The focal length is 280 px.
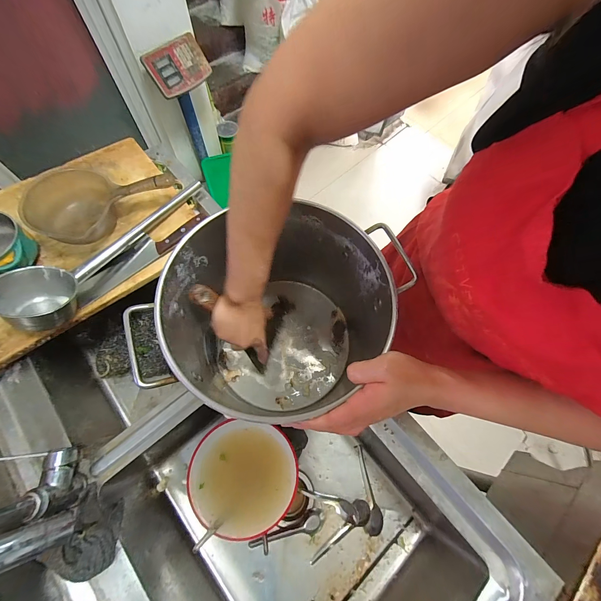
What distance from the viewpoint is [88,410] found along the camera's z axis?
1.887 feet

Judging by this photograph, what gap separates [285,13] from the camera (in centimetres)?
148.7

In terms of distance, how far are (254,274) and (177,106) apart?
4.316 feet

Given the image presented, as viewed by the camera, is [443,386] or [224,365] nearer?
[443,386]

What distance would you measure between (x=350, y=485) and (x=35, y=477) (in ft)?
1.913

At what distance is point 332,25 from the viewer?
0.542 ft

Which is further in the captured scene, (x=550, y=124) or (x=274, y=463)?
(x=274, y=463)

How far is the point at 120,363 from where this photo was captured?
664 mm

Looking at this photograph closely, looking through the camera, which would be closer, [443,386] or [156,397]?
[443,386]

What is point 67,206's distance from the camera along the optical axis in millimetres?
588

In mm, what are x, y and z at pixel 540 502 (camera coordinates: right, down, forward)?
(494, 415, 568)

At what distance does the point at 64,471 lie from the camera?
410 millimetres

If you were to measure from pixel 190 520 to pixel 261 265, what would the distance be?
60.9cm

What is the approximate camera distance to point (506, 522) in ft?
1.485

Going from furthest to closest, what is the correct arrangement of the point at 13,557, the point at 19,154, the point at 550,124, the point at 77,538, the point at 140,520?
the point at 19,154 > the point at 140,520 > the point at 77,538 > the point at 13,557 > the point at 550,124

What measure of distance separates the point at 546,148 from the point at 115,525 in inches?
26.26

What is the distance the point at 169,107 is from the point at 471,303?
149.1 centimetres

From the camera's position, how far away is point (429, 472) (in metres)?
0.469

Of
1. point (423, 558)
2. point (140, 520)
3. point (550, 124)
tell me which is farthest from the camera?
point (423, 558)

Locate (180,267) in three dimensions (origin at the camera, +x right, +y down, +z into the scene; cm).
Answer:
(-15.2, -4.2, 35.0)

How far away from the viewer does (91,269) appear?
1.720 ft

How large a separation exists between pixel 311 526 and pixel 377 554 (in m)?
0.149

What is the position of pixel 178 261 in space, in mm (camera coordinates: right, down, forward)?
(-152, -48, 342)
